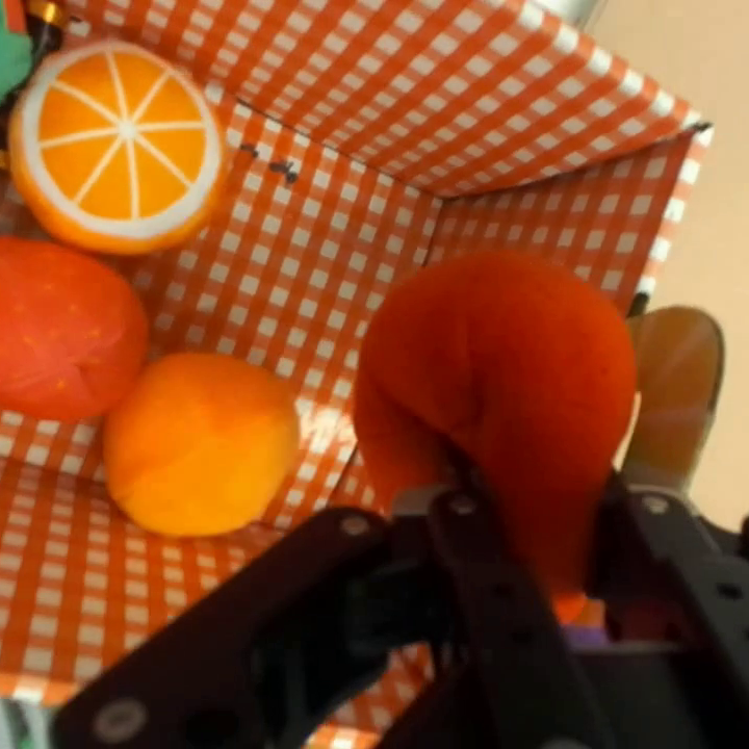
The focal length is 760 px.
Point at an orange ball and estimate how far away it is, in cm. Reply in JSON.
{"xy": [201, 442], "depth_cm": 22.1}
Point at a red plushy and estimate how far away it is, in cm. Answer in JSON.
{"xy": [502, 358], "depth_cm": 13.6}
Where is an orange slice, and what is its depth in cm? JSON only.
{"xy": [118, 147], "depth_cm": 20.5}
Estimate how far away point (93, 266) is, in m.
0.217
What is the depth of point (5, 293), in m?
0.203
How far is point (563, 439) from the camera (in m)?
0.131
